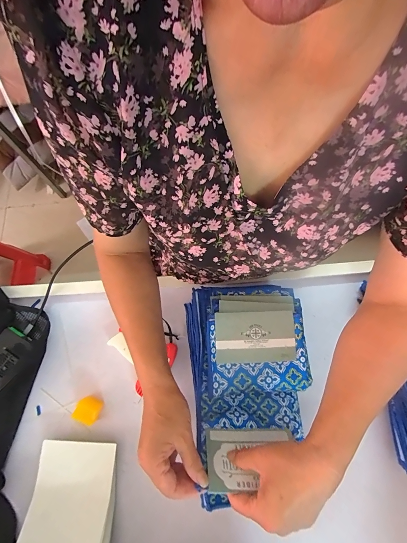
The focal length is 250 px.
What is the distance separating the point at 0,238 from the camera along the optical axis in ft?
4.068

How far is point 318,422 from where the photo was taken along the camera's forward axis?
0.271 meters

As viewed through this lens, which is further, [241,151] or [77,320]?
[77,320]

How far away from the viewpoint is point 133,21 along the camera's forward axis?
0.475 ft

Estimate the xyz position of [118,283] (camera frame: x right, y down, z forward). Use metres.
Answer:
(-0.119, 0.017, 0.343)

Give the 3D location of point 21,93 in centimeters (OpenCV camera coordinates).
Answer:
(-60.7, -59.5, 82.1)

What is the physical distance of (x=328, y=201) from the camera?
0.711ft

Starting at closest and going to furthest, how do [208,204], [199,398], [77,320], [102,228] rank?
1. [208,204]
2. [102,228]
3. [199,398]
4. [77,320]

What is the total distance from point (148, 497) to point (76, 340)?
0.287 m

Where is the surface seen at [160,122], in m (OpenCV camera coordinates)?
(-0.033, -0.114, 0.188)

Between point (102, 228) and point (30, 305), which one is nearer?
point (102, 228)

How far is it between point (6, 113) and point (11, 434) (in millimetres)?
1379

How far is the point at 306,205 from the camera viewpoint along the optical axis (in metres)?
0.231

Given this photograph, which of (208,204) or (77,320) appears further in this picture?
(77,320)

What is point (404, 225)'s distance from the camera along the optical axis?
247mm

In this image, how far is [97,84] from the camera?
167 mm

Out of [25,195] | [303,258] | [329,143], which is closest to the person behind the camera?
[329,143]

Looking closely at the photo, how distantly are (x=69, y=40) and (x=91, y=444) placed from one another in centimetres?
50.1

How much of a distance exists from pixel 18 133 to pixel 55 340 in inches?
46.63

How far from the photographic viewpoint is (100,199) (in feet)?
0.859

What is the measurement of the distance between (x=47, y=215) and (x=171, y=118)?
1440 millimetres

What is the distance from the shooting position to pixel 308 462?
0.805ft

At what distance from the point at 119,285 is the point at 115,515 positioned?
1.185 ft
